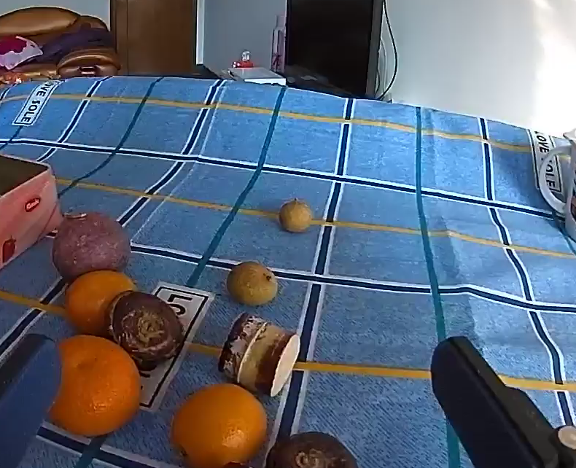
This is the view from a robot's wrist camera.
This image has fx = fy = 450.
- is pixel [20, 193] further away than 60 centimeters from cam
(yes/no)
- no
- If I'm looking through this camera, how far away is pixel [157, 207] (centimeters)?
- 35.7 centimeters
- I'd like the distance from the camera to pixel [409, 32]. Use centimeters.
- 155.6 centimeters
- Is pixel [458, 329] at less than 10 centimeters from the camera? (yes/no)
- no
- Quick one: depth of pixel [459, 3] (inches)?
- 50.7 inches
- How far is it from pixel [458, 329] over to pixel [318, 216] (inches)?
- 6.2 inches
